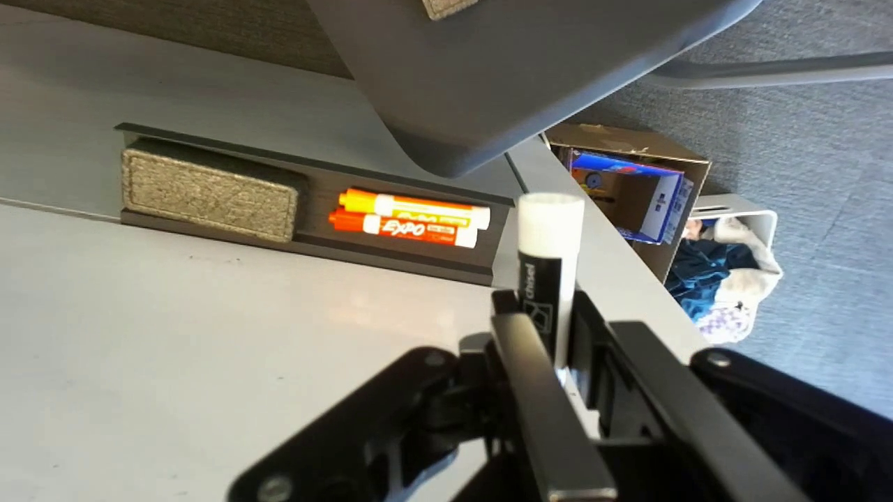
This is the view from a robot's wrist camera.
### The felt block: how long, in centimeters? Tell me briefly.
around 13.1cm

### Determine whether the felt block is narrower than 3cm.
Nope

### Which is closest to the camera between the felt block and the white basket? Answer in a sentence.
It looks like the felt block is nearer.

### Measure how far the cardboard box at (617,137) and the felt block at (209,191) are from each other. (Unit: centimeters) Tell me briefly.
About 103.9cm apart.

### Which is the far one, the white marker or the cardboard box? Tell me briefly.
The cardboard box, by depth.

